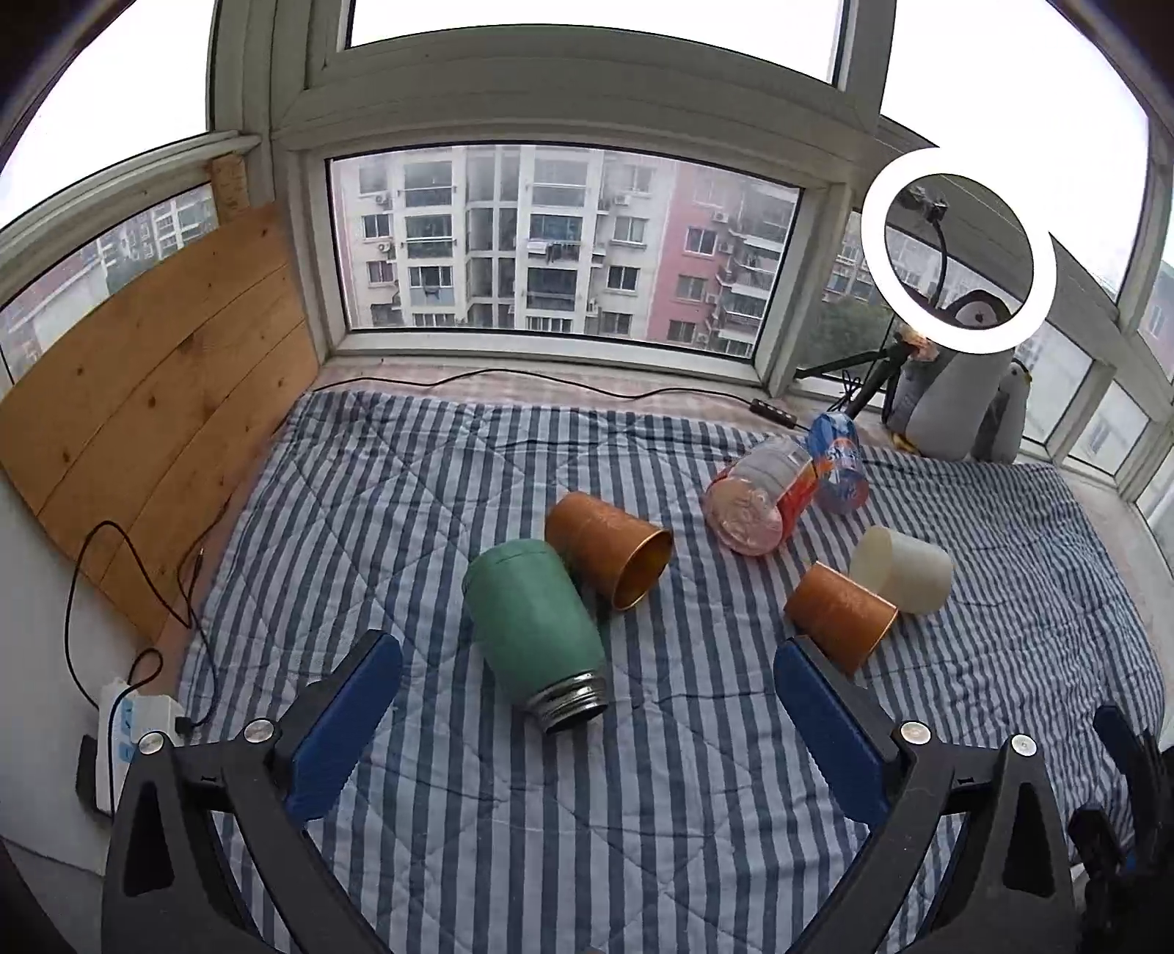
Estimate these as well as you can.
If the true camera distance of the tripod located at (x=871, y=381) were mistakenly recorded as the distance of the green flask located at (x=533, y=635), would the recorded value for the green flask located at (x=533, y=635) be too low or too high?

too high

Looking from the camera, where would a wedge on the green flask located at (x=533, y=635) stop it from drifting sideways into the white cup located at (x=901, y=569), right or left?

right

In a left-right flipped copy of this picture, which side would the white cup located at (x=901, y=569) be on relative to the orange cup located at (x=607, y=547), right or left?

left

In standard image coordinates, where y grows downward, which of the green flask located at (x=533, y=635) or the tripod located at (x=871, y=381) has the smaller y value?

the tripod

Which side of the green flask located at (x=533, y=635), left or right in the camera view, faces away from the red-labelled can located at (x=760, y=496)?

left

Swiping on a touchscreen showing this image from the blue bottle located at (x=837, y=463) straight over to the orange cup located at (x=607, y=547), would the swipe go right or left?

left

